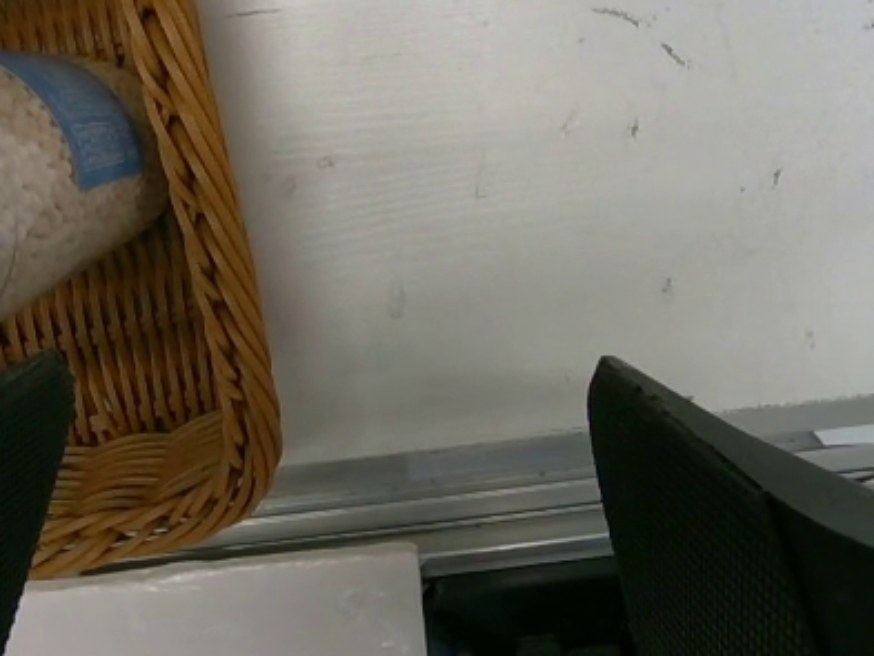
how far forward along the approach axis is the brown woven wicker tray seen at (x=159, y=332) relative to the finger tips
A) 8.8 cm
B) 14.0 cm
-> A
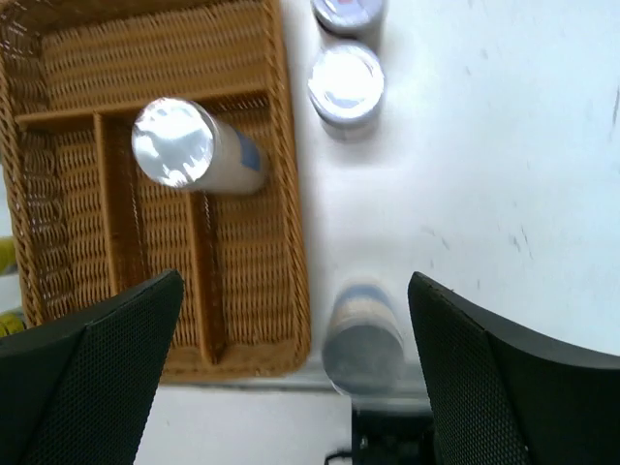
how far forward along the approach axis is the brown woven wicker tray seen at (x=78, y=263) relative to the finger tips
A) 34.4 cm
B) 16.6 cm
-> B
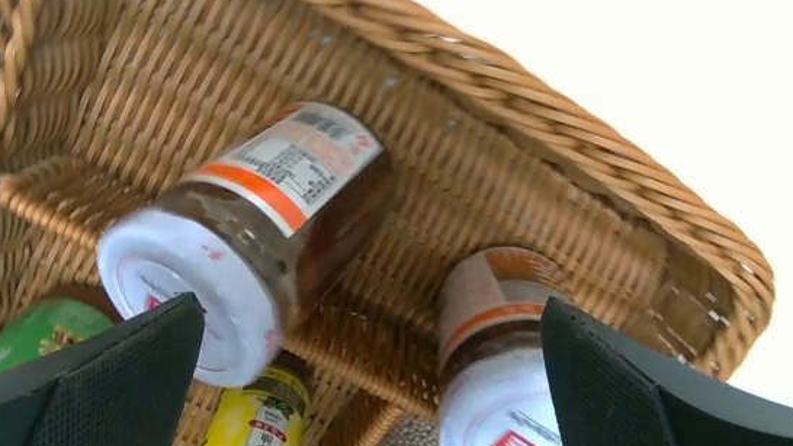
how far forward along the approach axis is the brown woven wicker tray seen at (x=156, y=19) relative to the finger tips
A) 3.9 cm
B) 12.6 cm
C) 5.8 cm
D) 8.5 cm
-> B
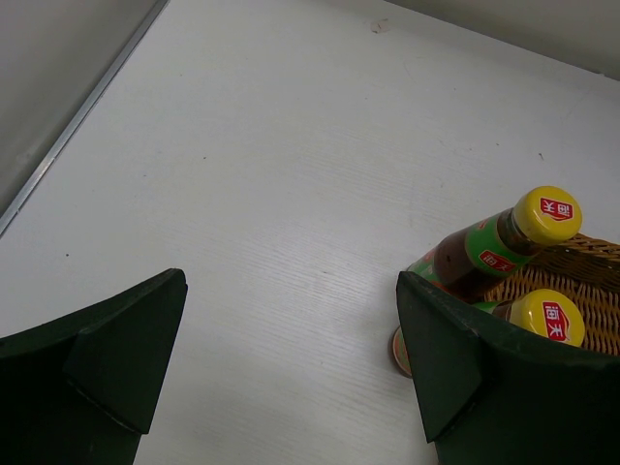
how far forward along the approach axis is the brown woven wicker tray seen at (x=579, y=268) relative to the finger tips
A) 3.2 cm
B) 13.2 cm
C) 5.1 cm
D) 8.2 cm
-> B
